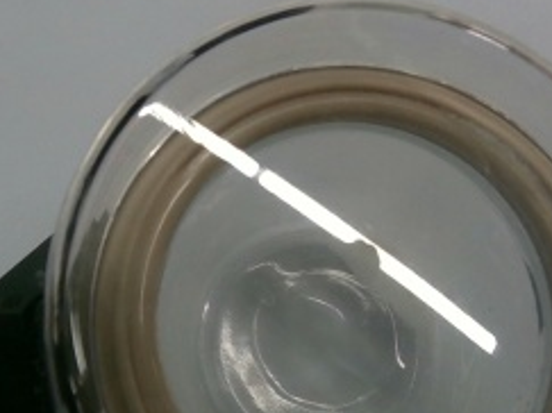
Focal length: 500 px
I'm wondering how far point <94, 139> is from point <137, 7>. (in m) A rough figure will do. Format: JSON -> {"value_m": 0.07}
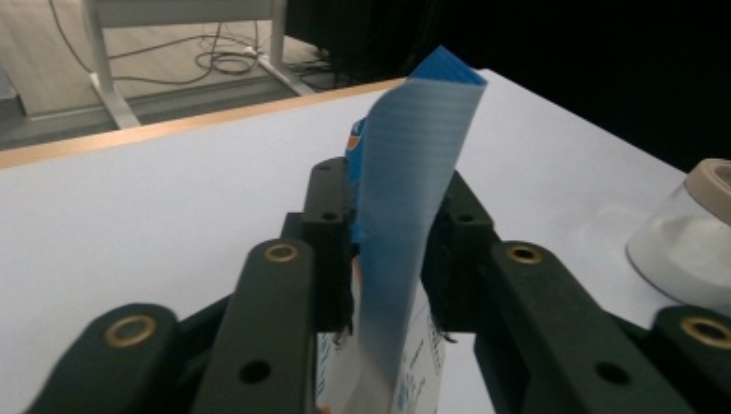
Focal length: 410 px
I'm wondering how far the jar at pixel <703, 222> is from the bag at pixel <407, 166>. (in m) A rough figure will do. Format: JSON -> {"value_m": 0.32}
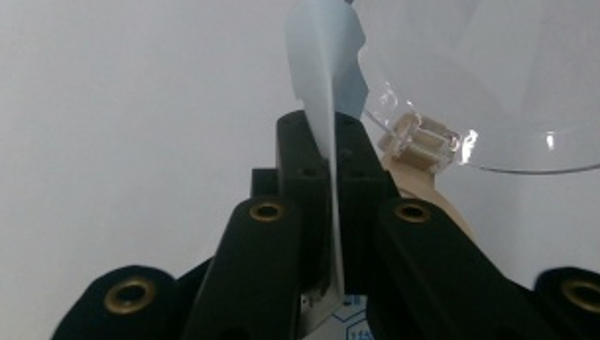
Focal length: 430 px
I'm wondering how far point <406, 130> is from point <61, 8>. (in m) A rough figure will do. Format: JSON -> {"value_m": 0.24}
